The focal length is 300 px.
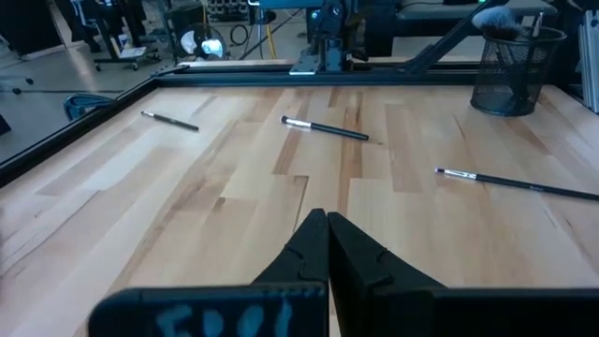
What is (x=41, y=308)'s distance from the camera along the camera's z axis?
0.221 meters

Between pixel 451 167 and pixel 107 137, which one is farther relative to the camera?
pixel 107 137

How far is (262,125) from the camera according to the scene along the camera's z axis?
1.451ft

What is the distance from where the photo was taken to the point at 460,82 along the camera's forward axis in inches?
20.25

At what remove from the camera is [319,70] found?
56.1cm

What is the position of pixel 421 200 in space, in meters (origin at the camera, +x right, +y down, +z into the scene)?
(0.114, 0.028, 0.288)

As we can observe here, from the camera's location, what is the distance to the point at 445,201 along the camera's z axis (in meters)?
0.285

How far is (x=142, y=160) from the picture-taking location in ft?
1.265

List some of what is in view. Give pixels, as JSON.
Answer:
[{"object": "black mesh cup", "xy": [514, 70]}]

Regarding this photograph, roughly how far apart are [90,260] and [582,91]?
2.134ft

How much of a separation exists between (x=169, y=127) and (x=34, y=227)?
215 mm

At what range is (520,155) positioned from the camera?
0.337 meters

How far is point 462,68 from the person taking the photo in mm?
532

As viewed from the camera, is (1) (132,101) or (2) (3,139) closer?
(1) (132,101)

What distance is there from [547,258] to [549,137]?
0.685 feet

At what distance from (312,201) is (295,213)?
0.92 inches

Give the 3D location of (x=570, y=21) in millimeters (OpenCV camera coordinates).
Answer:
(391, -219, 438)

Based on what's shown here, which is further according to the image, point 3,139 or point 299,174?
point 3,139
